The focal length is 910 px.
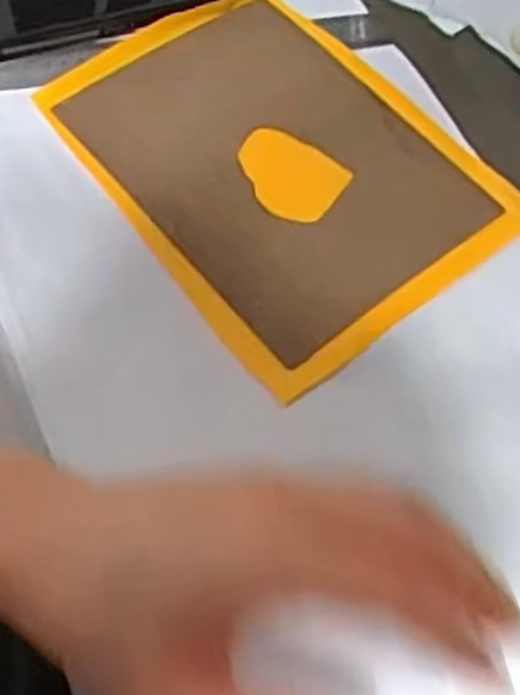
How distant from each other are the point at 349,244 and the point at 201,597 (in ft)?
0.743

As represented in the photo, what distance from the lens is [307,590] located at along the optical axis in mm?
258

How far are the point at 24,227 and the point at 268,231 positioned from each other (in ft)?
0.389

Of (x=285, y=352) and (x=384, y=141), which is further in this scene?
(x=384, y=141)

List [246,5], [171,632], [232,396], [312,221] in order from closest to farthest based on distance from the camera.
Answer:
1. [171,632]
2. [232,396]
3. [312,221]
4. [246,5]

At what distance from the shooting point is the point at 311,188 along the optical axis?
0.456 m

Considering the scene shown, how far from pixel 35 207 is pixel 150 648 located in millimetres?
246

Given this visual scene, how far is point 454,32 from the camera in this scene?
532 mm

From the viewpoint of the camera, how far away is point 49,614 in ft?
0.908

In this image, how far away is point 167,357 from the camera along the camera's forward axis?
1.347ft

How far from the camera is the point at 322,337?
16.71 inches

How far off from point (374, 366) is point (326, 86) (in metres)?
0.172

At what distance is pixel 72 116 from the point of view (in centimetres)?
47.4

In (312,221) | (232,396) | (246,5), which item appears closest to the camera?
(232,396)

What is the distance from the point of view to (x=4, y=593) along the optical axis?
0.280 m

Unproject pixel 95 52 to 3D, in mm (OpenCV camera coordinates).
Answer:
(-90, -161, 488)

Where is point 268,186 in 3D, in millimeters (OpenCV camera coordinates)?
(4, -82, 458)

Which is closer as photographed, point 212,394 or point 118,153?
point 212,394

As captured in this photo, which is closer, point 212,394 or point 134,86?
point 212,394

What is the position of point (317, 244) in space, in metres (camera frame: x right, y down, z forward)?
(0.028, -0.051, 0.445)

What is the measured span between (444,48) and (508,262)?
0.512 feet

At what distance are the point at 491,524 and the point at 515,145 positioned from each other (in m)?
0.223

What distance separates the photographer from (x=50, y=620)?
27.6 centimetres
